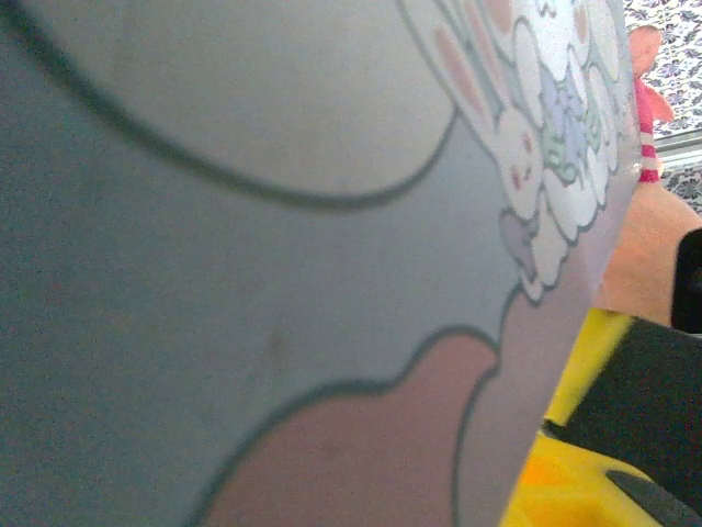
- Do you think the point at (664, 172) or the point at (653, 368) is closer to the camera? Reply in plain English.
- Out of the point at (664, 172) and the point at (653, 368), closest to the camera is the point at (653, 368).
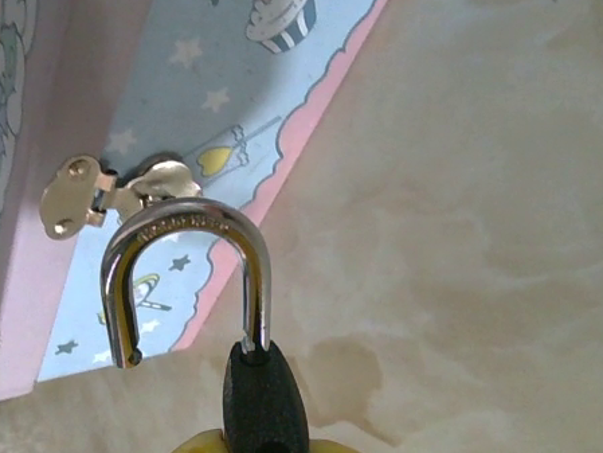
- Do you think the point at (277, 229) or the point at (494, 10) is closer to the camera? Reply in plain English.
- Out of the point at (277, 229) and the point at (494, 10), closest to the camera is the point at (494, 10).
